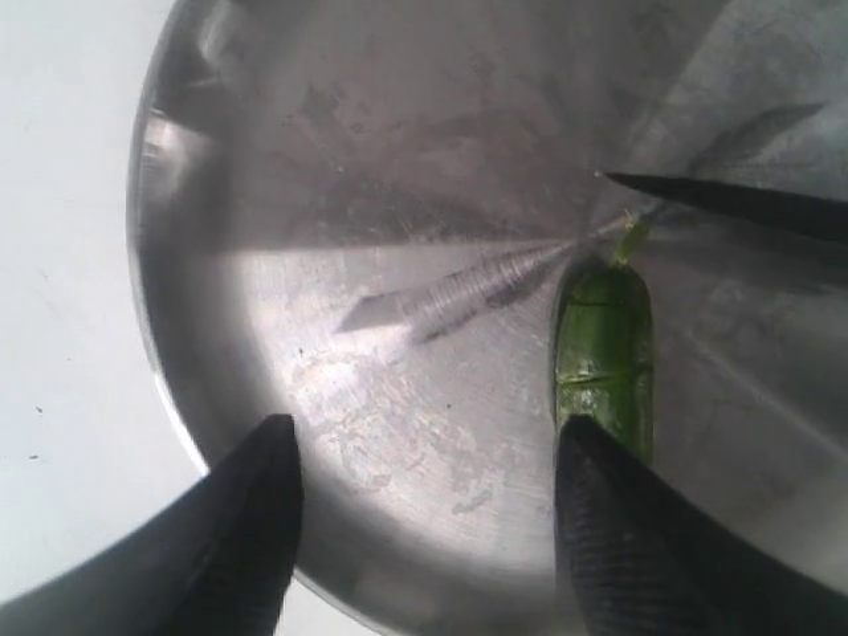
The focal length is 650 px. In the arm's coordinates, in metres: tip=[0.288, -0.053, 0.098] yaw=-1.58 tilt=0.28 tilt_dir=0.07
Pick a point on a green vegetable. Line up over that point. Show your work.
Green vegetable: at (604, 341)
Spot straight below the gripper: (433, 370)
Error right in the image ≈ 0.048 m
Error up in the image ≈ 0.012 m
Image right, in the arm's axes = (cos(yaw), sin(yaw)) = (cos(-1.58), sin(-1.58)) = (-0.009, -1.000)
Image up, in the arm's axes = (-sin(yaw), cos(yaw)) = (1.000, -0.009)
Move = error right × image right + error up × image up = 0.048 × (-0.009, -1.000) + 0.012 × (1.000, -0.009) = (0.012, -0.048) m
Goal = tip + move = (0.288, -0.053) + (0.012, -0.048) = (0.300, -0.101) m
Distance to move = √(0.012² + (-0.048)²) = 0.049 m
Already lined up (within 0.02 m)? 0.049 ≥ 0.02, so no
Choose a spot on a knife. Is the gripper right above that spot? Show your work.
Knife: at (804, 215)
Spot straight below the gripper: (433, 370)
Error right in the image ≈ 0.108 m
Error up in the image ≈ 0.047 m
Image right, in the arm's axes = (cos(yaw), sin(yaw)) = (cos(-1.58), sin(-1.58)) = (-0.009, -1.000)
Image up, in the arm's axes = (-sin(yaw), cos(yaw)) = (1.000, -0.009)
Move = error right × image right + error up × image up = 0.108 × (-0.009, -1.000) + 0.047 × (1.000, -0.009) = (0.046, -0.108) m
Goal = tip + move = (0.288, -0.053) + (0.046, -0.108) = (0.334, -0.161) m
Distance to move = √(0.046² + (-0.108)²) = 0.117 m
Lined up (within 0.02 m)? 0.117 ≥ 0.02, so no
